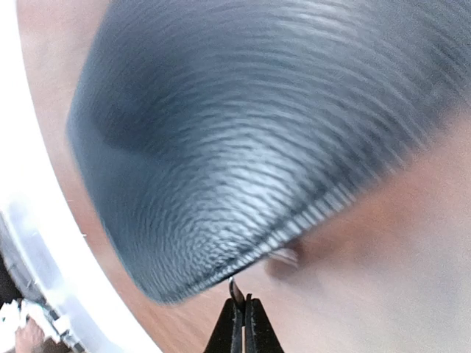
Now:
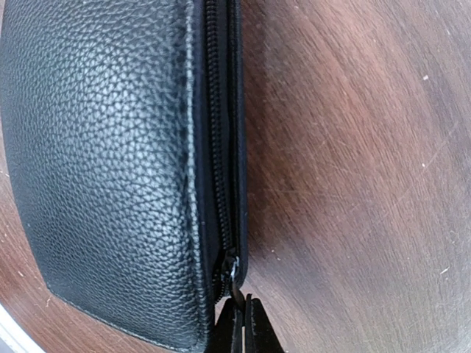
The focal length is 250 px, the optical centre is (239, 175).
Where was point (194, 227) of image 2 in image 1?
moved
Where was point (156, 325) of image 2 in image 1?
moved
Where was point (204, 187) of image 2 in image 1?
moved
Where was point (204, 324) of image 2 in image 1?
moved
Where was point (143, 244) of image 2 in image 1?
moved
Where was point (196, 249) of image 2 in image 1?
moved
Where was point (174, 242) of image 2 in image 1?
moved
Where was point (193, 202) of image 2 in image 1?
moved
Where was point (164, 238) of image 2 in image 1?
moved
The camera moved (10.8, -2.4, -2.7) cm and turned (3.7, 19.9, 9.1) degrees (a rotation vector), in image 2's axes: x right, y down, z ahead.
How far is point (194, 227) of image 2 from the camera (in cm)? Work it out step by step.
In image 1: it moved, so can't triangulate
Depth by eye ≈ 6.2 cm
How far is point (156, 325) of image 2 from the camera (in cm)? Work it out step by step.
In image 1: it moved, so can't triangulate
Depth by eye ≈ 7.5 cm
